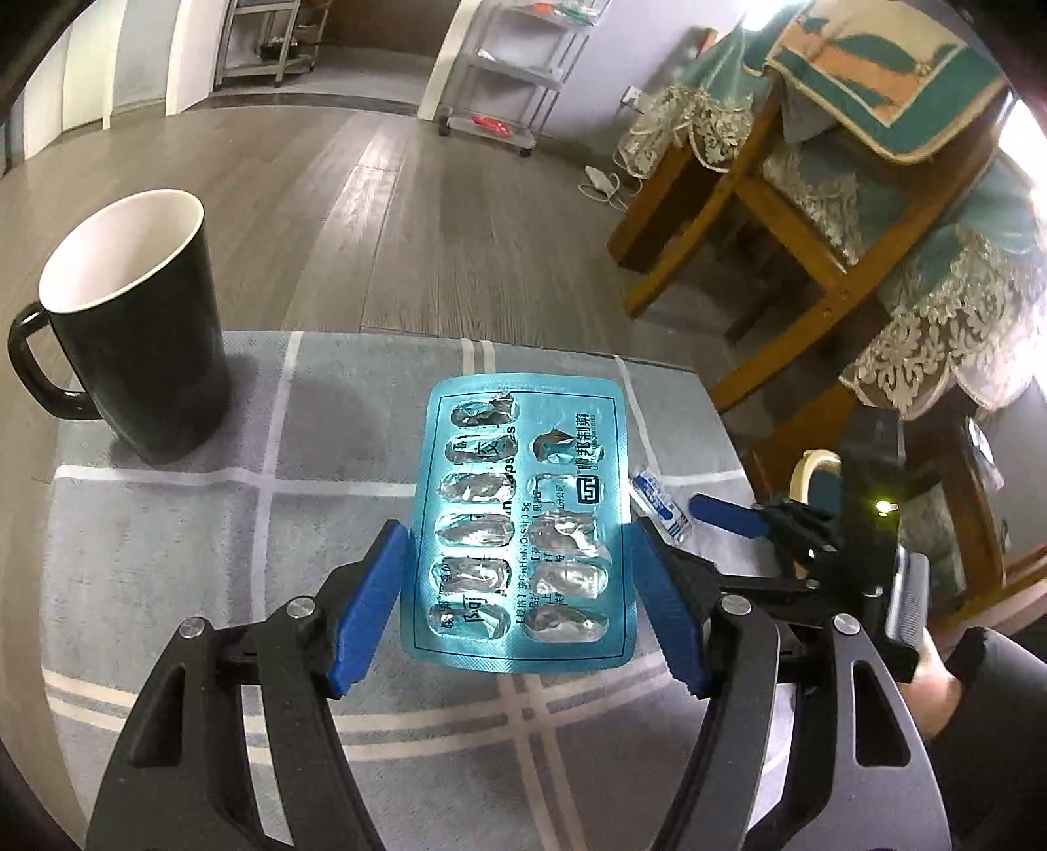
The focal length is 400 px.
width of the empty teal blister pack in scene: 6.6 centimetres.
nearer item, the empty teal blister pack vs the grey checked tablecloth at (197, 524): The empty teal blister pack.
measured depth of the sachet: 24.8 centimetres.
